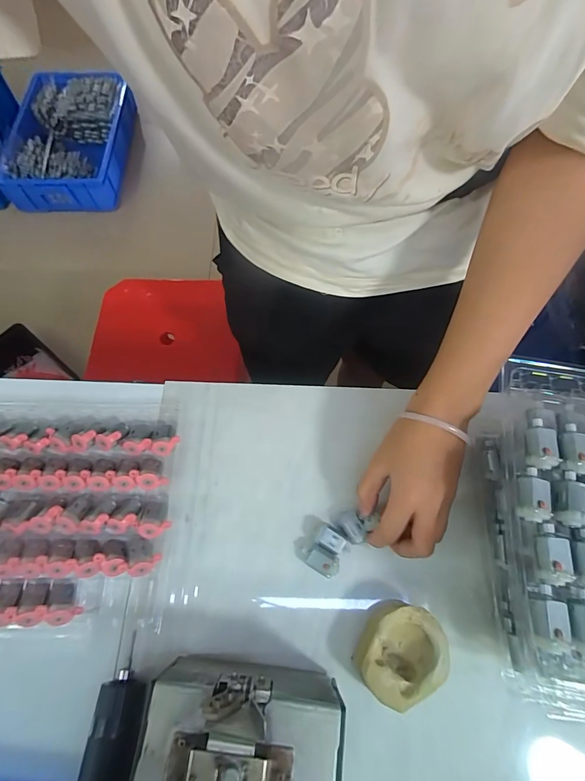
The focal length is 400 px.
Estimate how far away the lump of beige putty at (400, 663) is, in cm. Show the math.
Endpoints: (400, 601), (400, 712)
Real span ≈ 8.9 cm
Span in pixels = 712 - 601 = 111 px
Distance from the camera = focal length · real span / span in pixels = 400 · 8.9 / 111 = 32.1 cm
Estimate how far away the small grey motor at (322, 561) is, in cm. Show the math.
Endpoints: (308, 553), (338, 570)
Real span ≈ 3.1 cm
Span in pixels = √((338 - 308)² + (570 - 553)²) = 34 px
Distance from the camera = focal length · real span / span in pixels = 400 · 3.1 / 34 = 36.5 cm
